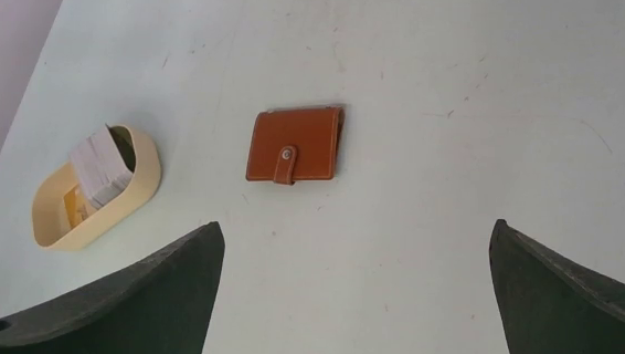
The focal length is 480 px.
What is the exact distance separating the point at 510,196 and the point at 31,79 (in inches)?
31.61

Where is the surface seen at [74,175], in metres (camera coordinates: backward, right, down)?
(-0.659, -0.311, -0.002)

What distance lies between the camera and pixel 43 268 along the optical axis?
2.222ft

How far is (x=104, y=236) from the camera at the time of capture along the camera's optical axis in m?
0.63

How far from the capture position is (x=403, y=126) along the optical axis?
0.45 metres

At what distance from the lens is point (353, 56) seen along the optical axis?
509 millimetres

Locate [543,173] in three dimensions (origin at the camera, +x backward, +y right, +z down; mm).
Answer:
(-374, 191, -3)

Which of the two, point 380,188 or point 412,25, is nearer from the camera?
point 380,188

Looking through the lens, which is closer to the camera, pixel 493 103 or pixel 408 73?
pixel 493 103

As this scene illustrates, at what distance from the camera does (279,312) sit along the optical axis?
18.36 inches

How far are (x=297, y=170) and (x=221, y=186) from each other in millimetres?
113

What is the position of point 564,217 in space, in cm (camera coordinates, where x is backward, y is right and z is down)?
(-35.7, 19.9, 3.2)

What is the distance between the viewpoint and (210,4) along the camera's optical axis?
2.162ft

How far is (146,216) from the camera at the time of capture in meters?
0.60

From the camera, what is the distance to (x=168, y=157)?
612mm

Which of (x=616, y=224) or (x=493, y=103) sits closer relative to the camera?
(x=616, y=224)

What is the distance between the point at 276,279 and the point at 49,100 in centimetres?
54.2

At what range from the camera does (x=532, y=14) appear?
0.42 m

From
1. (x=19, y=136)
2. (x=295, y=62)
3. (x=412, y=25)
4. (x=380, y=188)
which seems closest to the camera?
(x=380, y=188)

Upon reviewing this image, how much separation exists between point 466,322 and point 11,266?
648mm

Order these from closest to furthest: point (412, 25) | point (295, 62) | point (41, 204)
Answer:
1. point (412, 25)
2. point (295, 62)
3. point (41, 204)

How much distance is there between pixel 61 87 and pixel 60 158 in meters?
0.13

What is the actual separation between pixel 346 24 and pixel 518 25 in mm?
186
